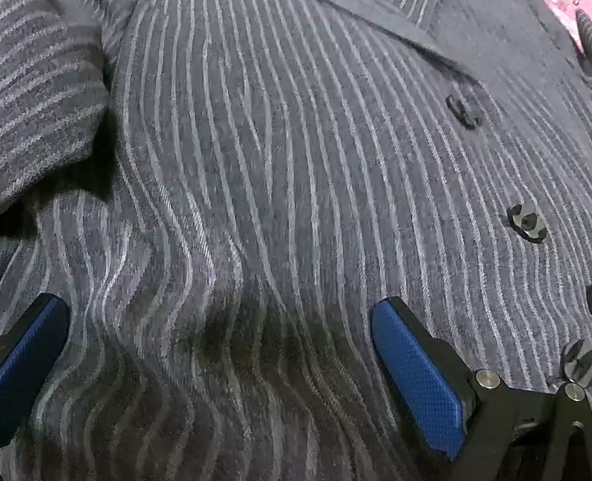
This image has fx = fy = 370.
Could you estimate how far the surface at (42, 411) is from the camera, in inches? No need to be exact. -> Roughly 3 in from the viewpoint.
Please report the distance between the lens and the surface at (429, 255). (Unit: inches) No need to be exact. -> I'd estimate 5 in.
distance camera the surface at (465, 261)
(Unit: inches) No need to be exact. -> Close to 5 in.
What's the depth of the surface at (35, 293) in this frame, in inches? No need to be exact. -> 4 in, roughly.
